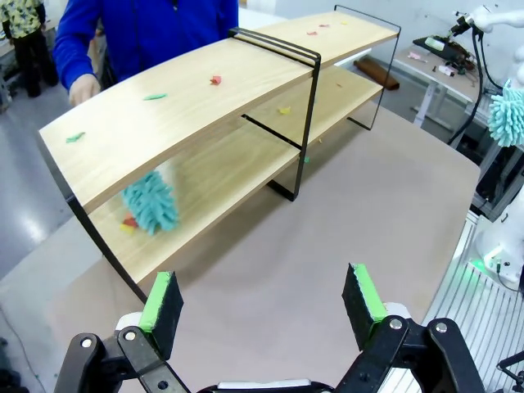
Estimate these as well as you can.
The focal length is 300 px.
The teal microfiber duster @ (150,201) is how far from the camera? 43.1 centimetres
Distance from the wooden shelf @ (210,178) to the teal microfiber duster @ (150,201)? 13.4 centimetres
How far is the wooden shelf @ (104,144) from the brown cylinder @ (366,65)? 273.0 centimetres
